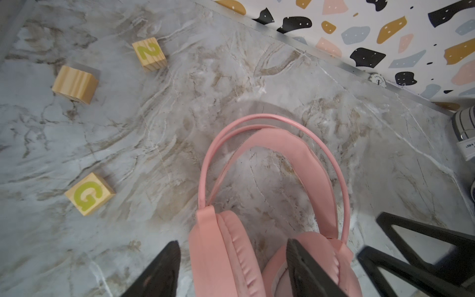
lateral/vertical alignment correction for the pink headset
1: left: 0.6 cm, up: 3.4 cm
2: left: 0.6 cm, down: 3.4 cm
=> 2
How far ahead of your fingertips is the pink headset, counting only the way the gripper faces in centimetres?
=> 1.4 cm.
